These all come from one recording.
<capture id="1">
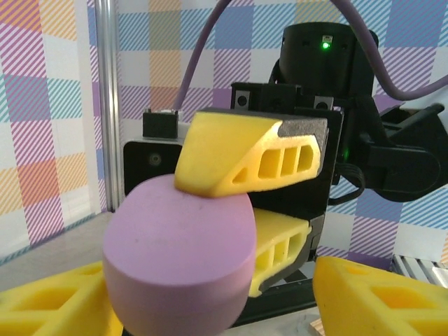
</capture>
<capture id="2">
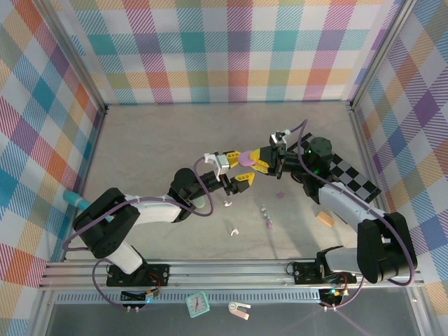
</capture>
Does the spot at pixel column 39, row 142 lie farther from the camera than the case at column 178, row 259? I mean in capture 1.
Yes.

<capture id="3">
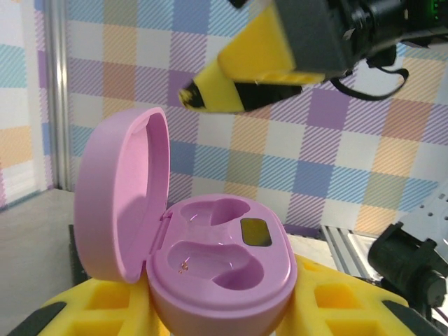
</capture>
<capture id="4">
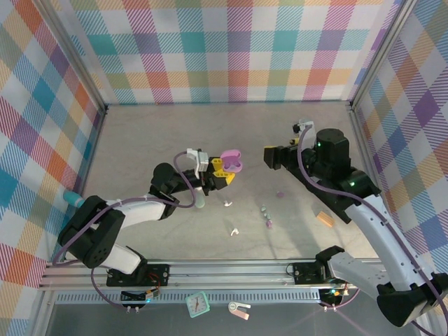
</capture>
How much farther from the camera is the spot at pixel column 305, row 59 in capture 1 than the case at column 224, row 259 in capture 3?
12.1 centimeters.

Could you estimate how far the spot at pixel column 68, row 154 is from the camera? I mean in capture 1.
66.1 centimeters.

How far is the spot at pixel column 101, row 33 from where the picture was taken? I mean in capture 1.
69.4 centimeters.

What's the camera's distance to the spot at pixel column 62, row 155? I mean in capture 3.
75.6 centimeters.

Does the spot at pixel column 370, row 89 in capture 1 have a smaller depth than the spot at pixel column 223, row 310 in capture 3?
No.

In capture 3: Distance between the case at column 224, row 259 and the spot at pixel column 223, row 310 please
1.7 centimeters.

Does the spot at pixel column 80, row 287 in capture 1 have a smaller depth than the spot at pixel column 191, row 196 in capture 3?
Yes.

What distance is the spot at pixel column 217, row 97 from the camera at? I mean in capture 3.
25.3 centimeters.

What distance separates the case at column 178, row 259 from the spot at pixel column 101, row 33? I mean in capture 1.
78.7 centimeters.

